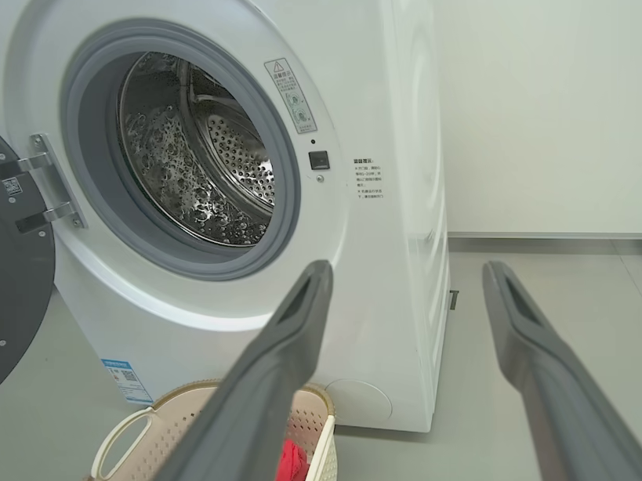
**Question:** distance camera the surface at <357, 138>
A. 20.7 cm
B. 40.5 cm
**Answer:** B

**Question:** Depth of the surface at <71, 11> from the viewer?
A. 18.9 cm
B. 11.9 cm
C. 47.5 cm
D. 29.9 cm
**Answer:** C

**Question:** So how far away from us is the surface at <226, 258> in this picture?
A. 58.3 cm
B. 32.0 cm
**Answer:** A

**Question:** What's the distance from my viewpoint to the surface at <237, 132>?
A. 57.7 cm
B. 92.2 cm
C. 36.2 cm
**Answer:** B

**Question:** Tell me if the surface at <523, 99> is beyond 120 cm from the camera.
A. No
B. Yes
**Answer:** A

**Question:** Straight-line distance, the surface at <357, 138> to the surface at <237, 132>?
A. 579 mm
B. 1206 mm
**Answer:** A

